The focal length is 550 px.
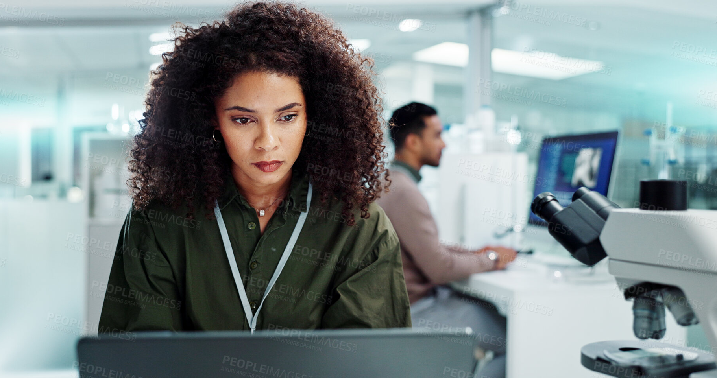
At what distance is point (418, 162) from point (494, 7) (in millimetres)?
1066

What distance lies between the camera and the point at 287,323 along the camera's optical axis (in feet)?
3.80

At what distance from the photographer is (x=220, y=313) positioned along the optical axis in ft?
3.78

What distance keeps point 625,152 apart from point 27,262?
3.25m

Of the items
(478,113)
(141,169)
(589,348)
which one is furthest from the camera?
(478,113)

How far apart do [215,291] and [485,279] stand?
4.51ft

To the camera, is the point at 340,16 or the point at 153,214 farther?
the point at 340,16

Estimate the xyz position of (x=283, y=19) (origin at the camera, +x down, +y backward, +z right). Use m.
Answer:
(-0.36, -1.18, -0.16)

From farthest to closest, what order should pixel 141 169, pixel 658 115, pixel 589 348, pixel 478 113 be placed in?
pixel 478 113 → pixel 658 115 → pixel 141 169 → pixel 589 348

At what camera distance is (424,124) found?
104 inches

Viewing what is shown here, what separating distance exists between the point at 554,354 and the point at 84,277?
2.23 metres

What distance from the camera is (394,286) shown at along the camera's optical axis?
1204 mm

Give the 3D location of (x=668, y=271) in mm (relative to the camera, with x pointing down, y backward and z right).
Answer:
(122, -819, 460)

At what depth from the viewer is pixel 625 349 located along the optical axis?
3.31 ft

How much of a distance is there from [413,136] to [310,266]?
1.55 metres

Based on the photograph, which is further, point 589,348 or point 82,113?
point 82,113

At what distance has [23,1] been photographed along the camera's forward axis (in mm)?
2759

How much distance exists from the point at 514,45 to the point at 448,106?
51cm

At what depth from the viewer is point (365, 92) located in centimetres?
133

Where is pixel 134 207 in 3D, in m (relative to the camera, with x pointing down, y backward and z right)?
(0.04, -1.22, -0.50)

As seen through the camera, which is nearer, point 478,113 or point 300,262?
point 300,262

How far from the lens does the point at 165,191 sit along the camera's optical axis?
121 centimetres

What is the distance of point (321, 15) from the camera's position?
4.37 ft
